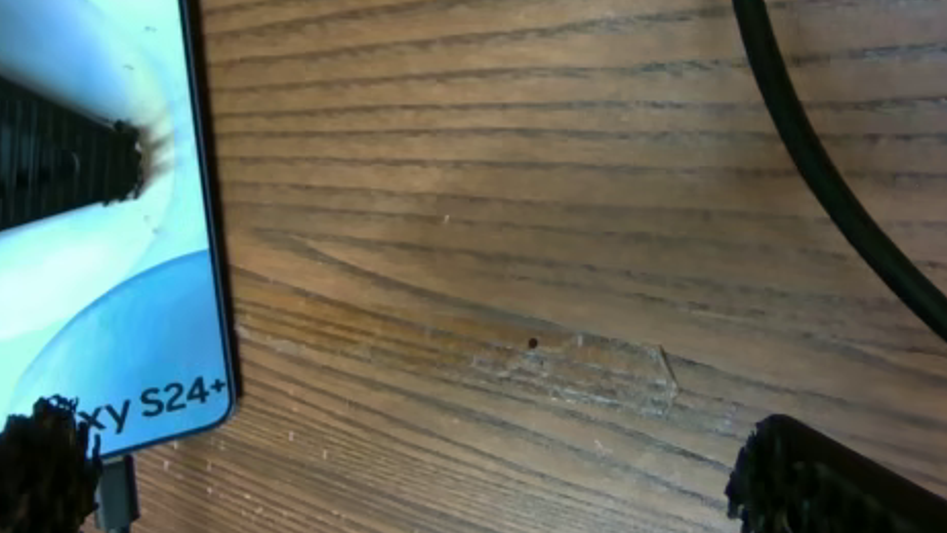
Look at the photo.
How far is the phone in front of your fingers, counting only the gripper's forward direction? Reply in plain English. Measured along the approach axis, the fingertips are short of the phone by 84 millimeters.
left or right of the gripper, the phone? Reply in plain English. Relative to the gripper, the phone is on the left.
